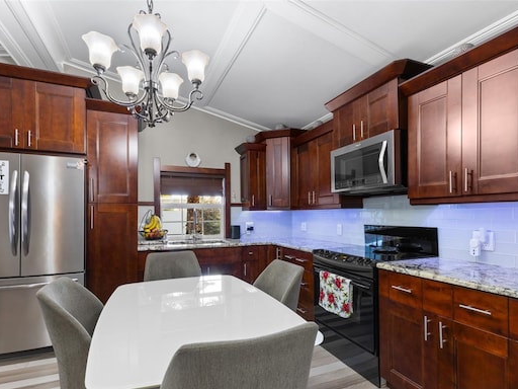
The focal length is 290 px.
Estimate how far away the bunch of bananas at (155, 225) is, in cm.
374.4
